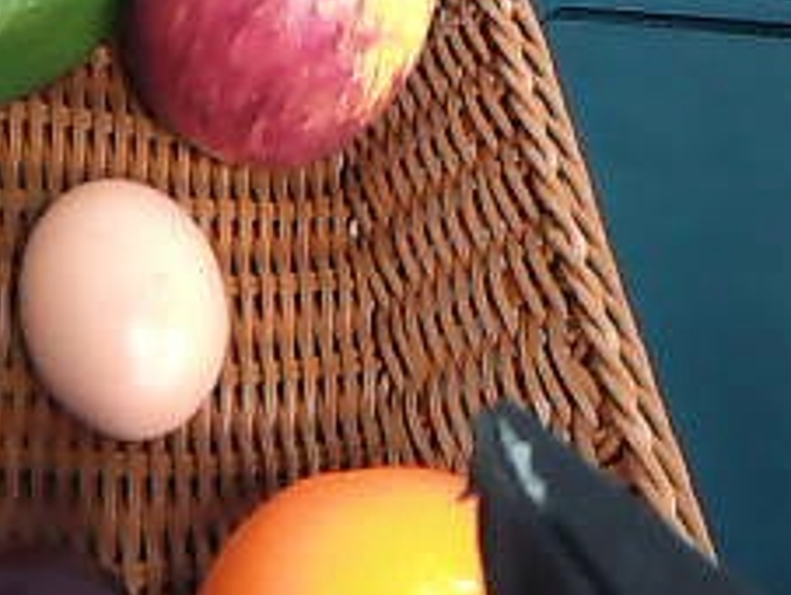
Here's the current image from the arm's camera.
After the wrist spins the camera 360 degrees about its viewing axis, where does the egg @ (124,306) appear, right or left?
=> Left
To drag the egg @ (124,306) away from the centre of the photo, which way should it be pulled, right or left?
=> Left
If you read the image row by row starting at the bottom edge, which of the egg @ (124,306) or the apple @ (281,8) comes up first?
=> The egg
